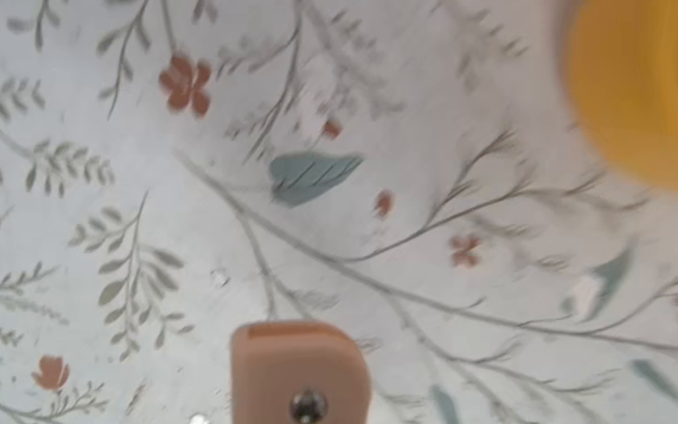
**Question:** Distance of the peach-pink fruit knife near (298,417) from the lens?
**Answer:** I'd say 7.7 cm.

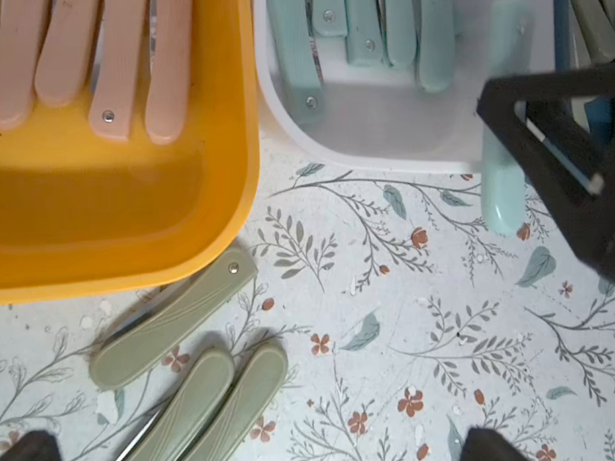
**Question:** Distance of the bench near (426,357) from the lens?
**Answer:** I'd say 28.7 cm.

